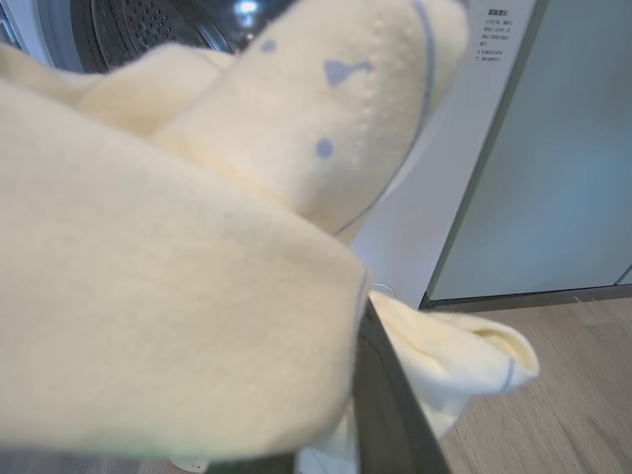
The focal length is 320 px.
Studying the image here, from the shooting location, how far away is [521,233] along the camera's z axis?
49.2 centimetres

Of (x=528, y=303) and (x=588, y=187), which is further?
(x=528, y=303)

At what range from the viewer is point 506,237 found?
495 millimetres

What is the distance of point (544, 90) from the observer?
1.107 feet

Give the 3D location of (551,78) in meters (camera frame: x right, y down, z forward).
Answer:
(0.258, -0.174, 0.328)

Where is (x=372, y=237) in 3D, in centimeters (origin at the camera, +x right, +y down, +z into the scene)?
(8.4, 0.1, 46.8)

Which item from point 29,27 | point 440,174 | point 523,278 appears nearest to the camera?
point 29,27

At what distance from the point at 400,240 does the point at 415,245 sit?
0.090ft

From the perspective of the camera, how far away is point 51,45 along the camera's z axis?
0.944 feet

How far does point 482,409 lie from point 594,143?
17.54 inches

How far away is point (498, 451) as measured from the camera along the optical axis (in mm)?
482

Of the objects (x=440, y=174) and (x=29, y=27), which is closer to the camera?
(x=29, y=27)

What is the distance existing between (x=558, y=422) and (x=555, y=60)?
55.7 cm

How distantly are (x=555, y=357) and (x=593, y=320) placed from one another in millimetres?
162

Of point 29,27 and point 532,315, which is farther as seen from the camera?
point 532,315

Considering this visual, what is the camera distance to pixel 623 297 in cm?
71.4

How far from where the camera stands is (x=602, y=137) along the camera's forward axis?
15.11 inches

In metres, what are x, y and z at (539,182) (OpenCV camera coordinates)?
(0.310, -0.075, 0.425)

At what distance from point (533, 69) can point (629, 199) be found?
32.1 centimetres

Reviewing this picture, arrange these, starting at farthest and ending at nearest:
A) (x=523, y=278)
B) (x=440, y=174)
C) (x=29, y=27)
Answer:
(x=523, y=278), (x=440, y=174), (x=29, y=27)

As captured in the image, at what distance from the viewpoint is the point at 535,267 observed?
55.8 centimetres

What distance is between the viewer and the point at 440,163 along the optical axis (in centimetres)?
39.2

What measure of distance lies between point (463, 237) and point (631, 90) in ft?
0.886
